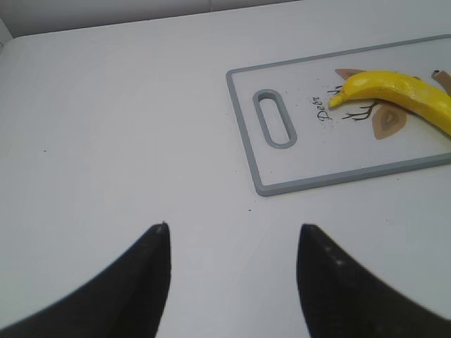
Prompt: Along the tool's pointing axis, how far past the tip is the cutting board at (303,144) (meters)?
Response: Ignoring sideways offset, the cutting board at (303,144) is ahead of the fingertips along the tool axis by 0.30 meters.

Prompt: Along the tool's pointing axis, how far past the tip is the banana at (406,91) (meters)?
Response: Ignoring sideways offset, the banana at (406,91) is ahead of the fingertips along the tool axis by 0.33 meters.

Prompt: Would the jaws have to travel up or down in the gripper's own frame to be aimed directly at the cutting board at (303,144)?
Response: For pointing at the cutting board at (303,144), the required vertical shift in the gripper's frame is down.

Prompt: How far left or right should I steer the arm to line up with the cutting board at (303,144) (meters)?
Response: The off-center distance of the cutting board at (303,144) from the gripper centerline is 0.09 meters right.

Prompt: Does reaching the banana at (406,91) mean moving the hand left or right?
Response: From the hand's current position, the banana at (406,91) is to the right.

